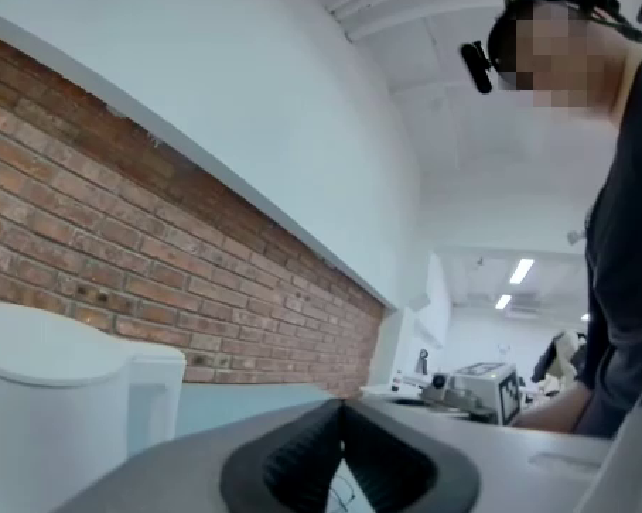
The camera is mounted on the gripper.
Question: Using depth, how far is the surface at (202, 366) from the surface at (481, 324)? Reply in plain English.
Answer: About 209in, straight-line.

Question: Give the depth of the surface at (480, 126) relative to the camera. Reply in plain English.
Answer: The camera is 67in from the surface at (480, 126).

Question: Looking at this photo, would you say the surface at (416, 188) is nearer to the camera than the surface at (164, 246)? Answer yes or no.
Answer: no

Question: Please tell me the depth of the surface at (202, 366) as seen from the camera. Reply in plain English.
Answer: It's 25in away.

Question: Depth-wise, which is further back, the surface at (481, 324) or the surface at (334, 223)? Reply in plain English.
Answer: The surface at (481, 324) sits farther back.

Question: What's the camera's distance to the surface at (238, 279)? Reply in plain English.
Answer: The depth is 30in.

